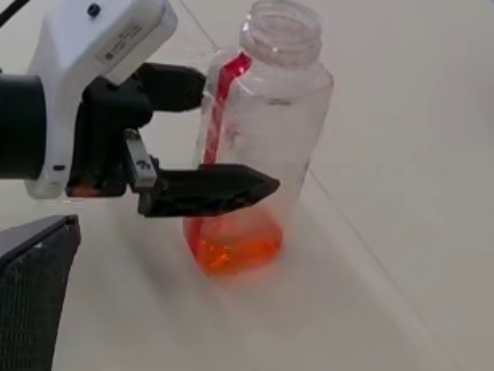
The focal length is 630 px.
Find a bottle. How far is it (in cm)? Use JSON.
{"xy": [267, 87], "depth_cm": 29.6}
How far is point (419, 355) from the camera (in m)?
0.357
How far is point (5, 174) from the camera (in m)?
0.277
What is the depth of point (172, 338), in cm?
33.7
